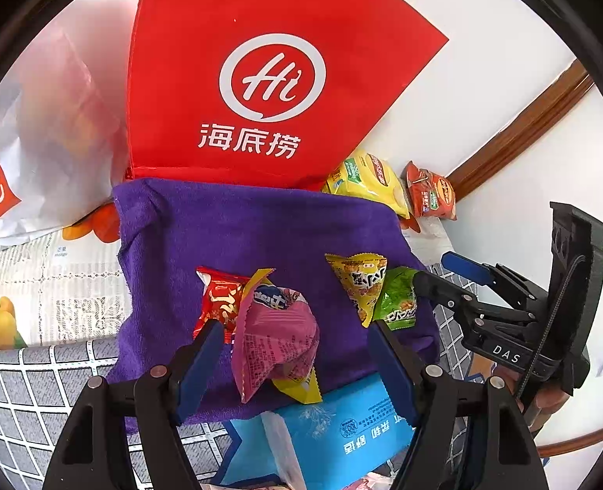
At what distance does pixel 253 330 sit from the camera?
13.3 cm

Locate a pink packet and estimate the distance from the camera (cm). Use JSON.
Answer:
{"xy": [276, 333], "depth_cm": 13.8}

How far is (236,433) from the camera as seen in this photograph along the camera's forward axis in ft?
0.498

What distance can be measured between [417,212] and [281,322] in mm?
417

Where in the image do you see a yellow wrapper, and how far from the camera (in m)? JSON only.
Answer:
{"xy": [300, 387], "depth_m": 0.155}

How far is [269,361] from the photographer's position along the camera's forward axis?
123 mm

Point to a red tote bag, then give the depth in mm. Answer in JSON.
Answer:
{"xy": [261, 87], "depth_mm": 158}

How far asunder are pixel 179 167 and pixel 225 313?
0.145 metres

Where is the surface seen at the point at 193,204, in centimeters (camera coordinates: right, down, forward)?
(-11.0, -4.3, 22.5)

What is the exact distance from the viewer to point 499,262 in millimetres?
468

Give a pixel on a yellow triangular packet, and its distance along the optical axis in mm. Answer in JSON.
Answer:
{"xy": [358, 286], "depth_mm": 248}

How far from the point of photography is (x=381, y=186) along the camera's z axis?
365mm

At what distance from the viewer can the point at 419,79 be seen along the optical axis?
27.3 centimetres

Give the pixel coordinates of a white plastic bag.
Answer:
[46, 145]

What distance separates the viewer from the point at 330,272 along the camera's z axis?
276mm

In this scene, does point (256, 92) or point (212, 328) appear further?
point (256, 92)

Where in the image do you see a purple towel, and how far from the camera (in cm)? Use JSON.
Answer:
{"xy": [241, 231], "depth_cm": 25.0}

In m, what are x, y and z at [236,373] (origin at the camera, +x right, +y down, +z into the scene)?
(-0.036, 0.072, 0.118)

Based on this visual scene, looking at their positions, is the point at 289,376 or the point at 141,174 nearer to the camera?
the point at 289,376

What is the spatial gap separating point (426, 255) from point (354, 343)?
251 millimetres

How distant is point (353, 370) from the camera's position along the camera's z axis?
199 mm

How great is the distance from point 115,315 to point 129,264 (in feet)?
0.165

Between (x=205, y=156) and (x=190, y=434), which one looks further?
(x=205, y=156)
